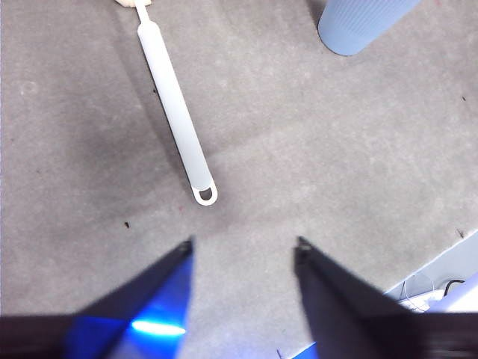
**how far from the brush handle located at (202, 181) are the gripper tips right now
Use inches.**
~6.3 inches

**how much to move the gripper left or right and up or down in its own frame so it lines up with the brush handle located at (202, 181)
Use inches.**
left: 1.4 inches, down: 1.2 inches

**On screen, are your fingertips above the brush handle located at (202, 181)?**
no

